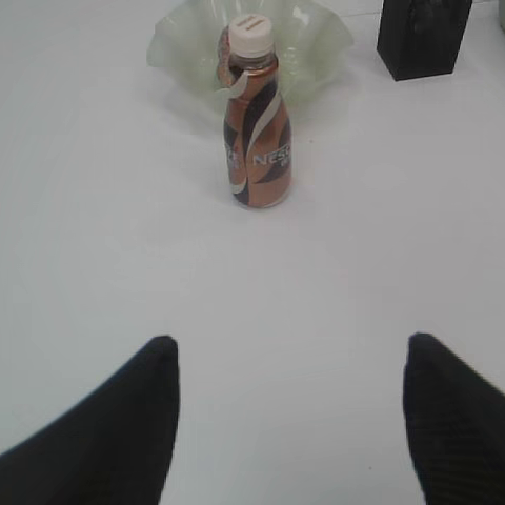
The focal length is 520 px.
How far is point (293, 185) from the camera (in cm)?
49.9
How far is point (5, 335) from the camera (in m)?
0.402
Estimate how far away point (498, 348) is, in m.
0.390
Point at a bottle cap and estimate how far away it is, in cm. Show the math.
Pixel: (251, 39)
Edge pixels: (229, 35), (271, 35)
Size in the image = 271 - 229 = 42 px
Physical size ~ 2.9 cm
Distance = focal length * physical size / size in the image = 520 * 2.9 / 42 = 35.9 cm
